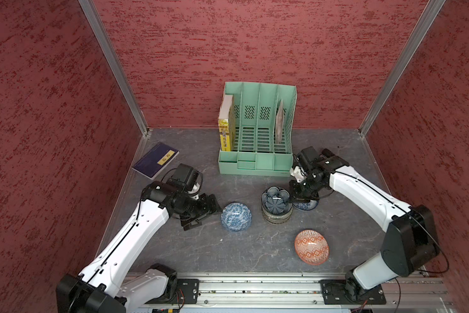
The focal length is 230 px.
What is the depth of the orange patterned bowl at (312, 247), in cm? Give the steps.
Physical span ≈ 11.2 cm
Edge pixels: (300, 258), (323, 236)
Apparent span = √((323 - 300)² + (258 - 236)²) = 32 px
Depth = focal length · physical span / apparent span = 230 · 11.2 / 32 = 80.5 cm
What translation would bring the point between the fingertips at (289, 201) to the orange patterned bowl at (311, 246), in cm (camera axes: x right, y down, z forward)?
7.9, 16.4, -0.1
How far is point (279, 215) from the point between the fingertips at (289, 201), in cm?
6.6
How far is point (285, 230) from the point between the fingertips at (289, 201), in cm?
13.4
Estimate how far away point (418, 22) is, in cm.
84.2
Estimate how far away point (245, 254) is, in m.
0.83
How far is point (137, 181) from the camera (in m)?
1.03
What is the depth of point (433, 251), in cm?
46.2
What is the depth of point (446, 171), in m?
0.77
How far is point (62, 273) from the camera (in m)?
0.71
